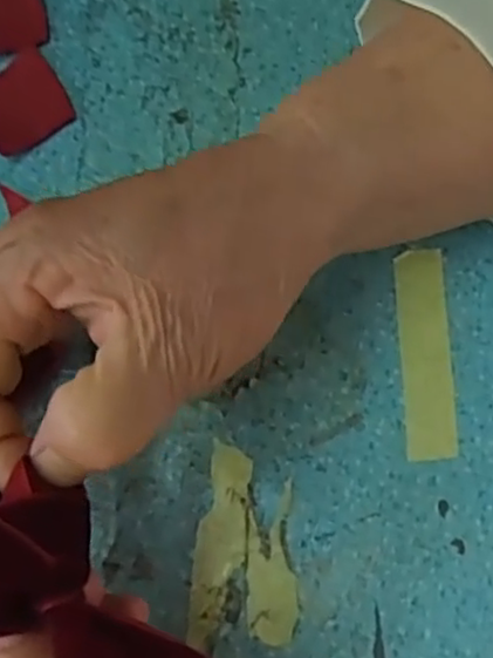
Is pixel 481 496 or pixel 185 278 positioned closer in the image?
pixel 185 278

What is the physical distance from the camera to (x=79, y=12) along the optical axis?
1.053ft

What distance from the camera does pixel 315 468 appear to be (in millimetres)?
275

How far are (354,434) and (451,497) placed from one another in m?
0.04

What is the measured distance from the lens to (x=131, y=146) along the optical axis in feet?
1.01

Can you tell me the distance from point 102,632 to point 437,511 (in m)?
0.12

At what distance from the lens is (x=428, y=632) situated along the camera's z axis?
0.26 meters

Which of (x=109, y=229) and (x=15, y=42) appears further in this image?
(x=15, y=42)

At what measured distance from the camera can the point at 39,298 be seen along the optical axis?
0.667ft

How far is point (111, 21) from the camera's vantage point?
320 millimetres

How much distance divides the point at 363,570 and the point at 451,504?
38 millimetres

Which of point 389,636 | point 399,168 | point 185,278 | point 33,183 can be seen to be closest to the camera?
point 185,278

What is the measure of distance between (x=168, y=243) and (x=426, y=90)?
92 millimetres

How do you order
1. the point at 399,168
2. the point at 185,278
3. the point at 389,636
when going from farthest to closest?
the point at 389,636 > the point at 399,168 > the point at 185,278

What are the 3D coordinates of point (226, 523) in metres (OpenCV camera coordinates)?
(-0.007, 0.067, 0.269)

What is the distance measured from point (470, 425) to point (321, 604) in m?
0.08

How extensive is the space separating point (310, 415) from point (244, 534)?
47 millimetres

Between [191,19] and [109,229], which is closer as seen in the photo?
[109,229]

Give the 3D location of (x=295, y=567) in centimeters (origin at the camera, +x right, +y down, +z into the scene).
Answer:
(1.7, 8.1, 26.6)

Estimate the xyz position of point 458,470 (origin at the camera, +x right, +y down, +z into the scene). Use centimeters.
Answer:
(7.4, 5.0, 27.3)

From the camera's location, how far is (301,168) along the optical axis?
220mm

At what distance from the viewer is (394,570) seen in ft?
0.87

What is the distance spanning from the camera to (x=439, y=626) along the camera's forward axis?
26.0 cm
